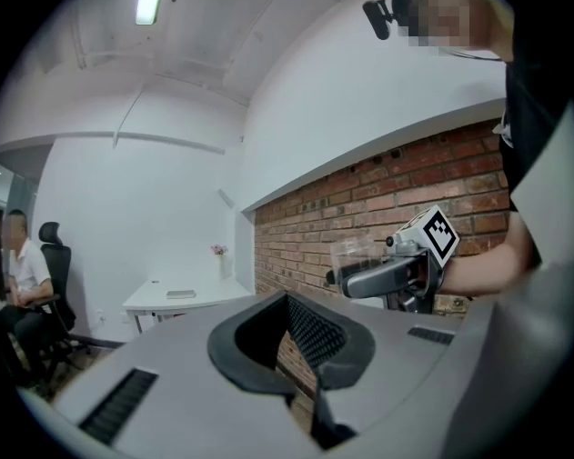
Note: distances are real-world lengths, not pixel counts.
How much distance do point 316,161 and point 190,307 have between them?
40.58 inches

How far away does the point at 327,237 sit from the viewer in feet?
2.16

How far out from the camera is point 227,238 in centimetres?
135.5

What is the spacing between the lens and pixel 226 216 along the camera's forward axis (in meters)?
1.36

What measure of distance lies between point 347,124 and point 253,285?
4.717ft

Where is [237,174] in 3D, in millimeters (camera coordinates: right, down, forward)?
(-507, -563, 1311)

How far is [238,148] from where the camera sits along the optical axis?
4.365 ft

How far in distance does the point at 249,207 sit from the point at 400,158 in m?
1.07

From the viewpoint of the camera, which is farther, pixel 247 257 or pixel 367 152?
pixel 247 257

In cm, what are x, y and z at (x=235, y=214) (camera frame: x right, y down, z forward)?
(-50.3, -15.0, 127.8)

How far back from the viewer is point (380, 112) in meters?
0.31

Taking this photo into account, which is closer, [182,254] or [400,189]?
[400,189]

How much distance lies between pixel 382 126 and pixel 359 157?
146 millimetres

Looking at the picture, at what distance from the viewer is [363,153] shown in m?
0.42

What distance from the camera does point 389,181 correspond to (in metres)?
0.43

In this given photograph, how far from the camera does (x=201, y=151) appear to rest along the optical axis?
3.969 ft

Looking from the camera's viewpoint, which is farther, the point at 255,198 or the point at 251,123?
the point at 251,123
